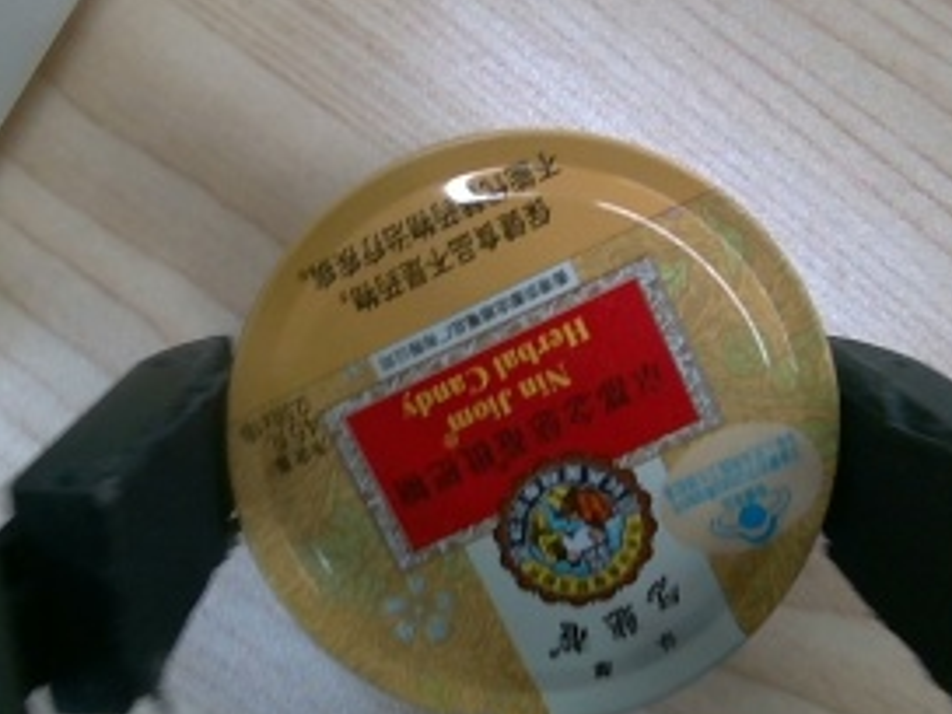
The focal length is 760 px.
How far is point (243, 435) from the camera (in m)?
0.079
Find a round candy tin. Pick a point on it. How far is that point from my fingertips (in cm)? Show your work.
Where the fingertips would meet: pixel (517, 383), depth: about 11.2 cm
Round candy tin: pixel (537, 400), depth: about 7.6 cm
Forward = object depth - fingertip depth = 7.6 - 11.2 = -3.6 cm
Right of the fingertips: about -0.1 cm
Down from the fingertips: about 0.0 cm
Total distance = sqrt(forward^2 + right^2 + down^2) = sqrt((-3.6)^2 + (-0.1)^2 + 0.0^2) = 3.6 cm
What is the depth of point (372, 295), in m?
0.075
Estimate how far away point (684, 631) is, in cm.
7.8
